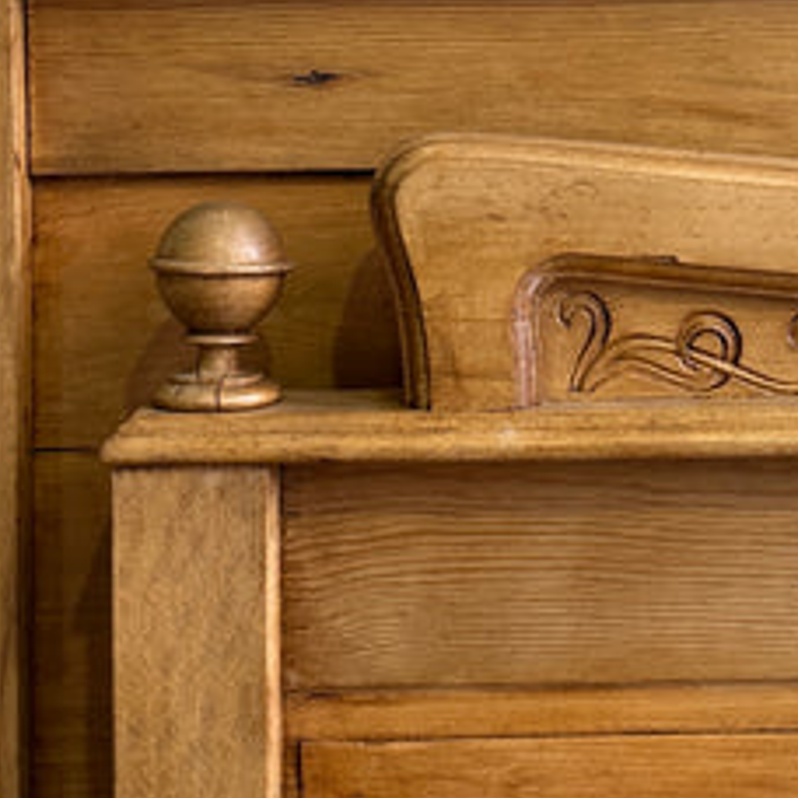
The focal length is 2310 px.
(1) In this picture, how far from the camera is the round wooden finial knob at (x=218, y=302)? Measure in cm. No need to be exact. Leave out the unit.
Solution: 104
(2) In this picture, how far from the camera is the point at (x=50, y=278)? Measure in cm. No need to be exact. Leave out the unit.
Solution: 117
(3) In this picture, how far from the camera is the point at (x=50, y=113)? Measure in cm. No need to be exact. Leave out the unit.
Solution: 117
